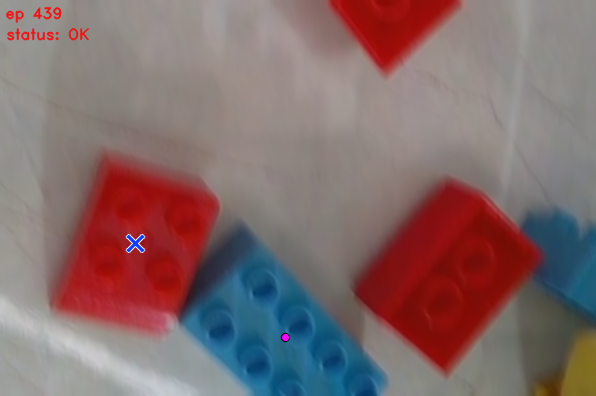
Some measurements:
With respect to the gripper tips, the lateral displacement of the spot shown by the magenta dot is 1.7 centimeters right.
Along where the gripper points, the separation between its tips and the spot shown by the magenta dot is 7.6 centimeters.
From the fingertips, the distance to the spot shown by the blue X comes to 8.5 centimeters.
